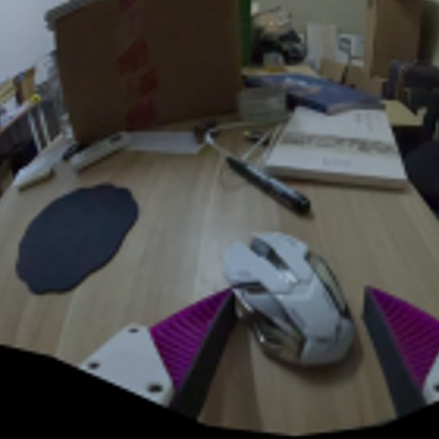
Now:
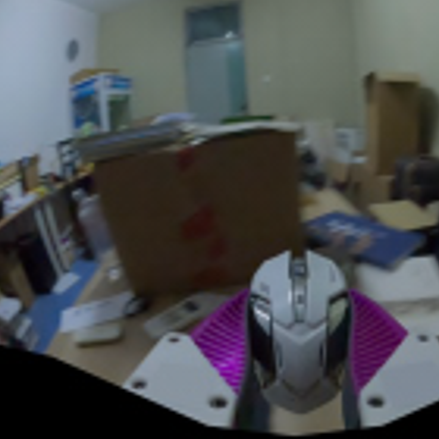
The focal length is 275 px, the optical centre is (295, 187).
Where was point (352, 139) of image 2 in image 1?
[354, 45]
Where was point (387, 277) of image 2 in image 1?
[321, 118]
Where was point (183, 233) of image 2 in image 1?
[119, 69]
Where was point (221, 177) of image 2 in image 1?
[156, 12]
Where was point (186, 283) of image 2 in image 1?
[120, 124]
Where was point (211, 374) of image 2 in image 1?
on the gripper
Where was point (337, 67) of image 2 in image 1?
out of view
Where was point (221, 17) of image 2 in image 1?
out of view
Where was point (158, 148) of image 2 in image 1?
out of view
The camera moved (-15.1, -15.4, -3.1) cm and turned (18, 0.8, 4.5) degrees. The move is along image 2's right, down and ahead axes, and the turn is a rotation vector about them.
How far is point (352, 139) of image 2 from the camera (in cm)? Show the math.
In image 1: (354, 45)
Lens distortion: too large to triangulate
Depth ≈ 335.5 cm
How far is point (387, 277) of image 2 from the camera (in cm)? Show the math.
In image 1: (321, 118)
Lens distortion: too large to triangulate
Depth ≈ 51.4 cm
